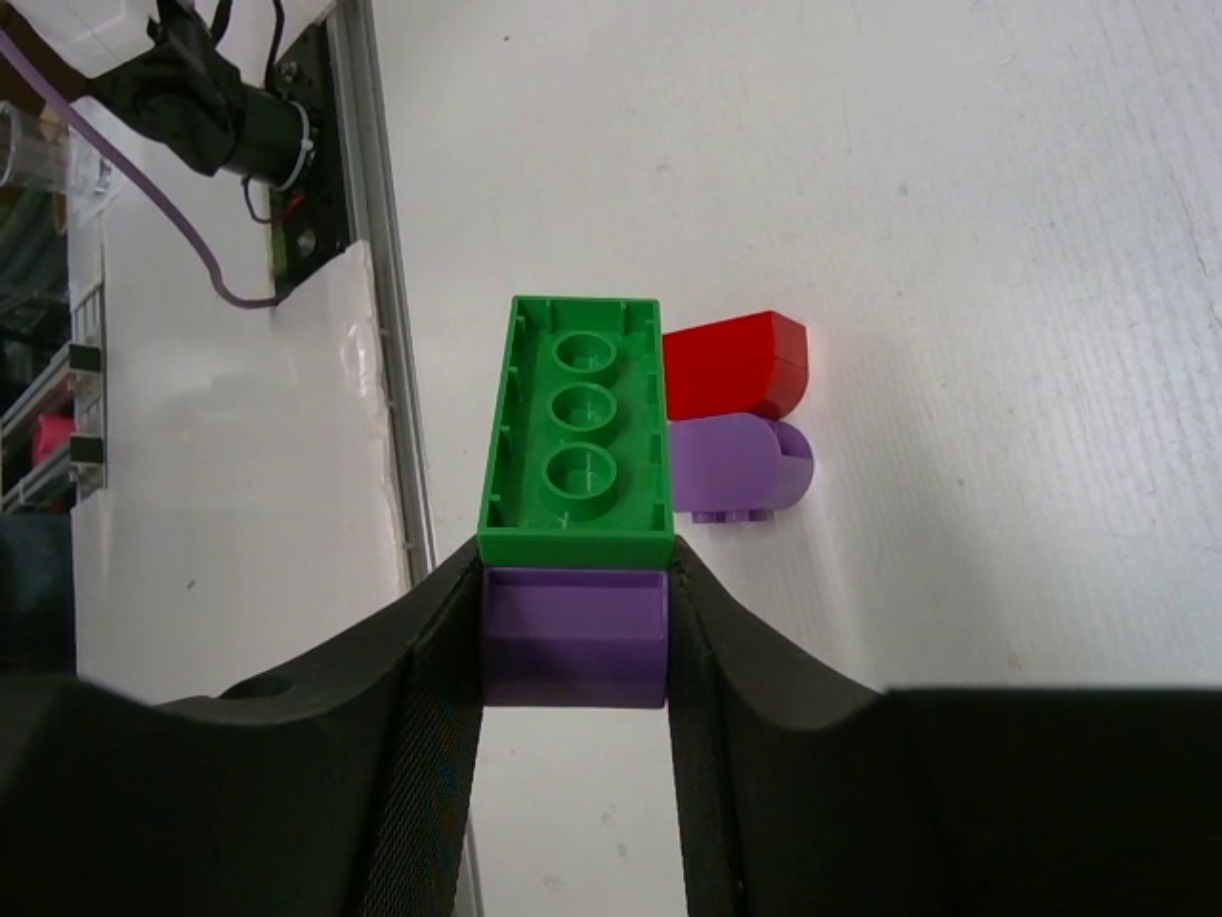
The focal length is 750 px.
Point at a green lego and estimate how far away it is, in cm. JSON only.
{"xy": [579, 457], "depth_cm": 13.9}
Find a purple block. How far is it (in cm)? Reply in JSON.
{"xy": [575, 639], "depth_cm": 12.2}
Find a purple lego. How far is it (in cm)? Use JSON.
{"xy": [739, 467], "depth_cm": 29.5}
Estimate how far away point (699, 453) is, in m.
0.306
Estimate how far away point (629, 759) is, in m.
0.356
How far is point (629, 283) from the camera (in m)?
0.375
